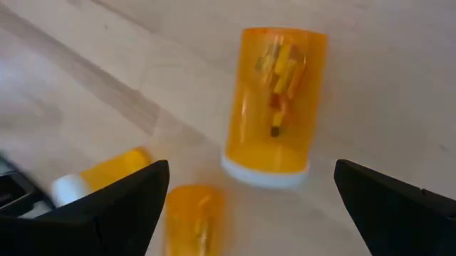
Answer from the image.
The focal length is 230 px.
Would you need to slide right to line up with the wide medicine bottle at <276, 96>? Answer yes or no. Yes.
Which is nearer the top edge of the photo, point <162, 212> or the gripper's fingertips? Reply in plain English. The gripper's fingertips are nearer the top of the photo than point <162, 212>.
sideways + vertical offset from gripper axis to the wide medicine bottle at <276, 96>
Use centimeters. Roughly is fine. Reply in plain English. In the end effector's frame, pointing the fingers straight at the wide medicine bottle at <276, 96> calls for a shift of 1 cm right and 3 cm up.
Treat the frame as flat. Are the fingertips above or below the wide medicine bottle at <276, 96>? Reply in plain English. The fingertips appear below the wide medicine bottle at <276, 96> in the frame.
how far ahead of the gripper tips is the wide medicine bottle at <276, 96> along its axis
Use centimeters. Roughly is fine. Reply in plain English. Measured along the approach axis, the fingertips are short of the wide medicine bottle at <276, 96> by 2 cm.
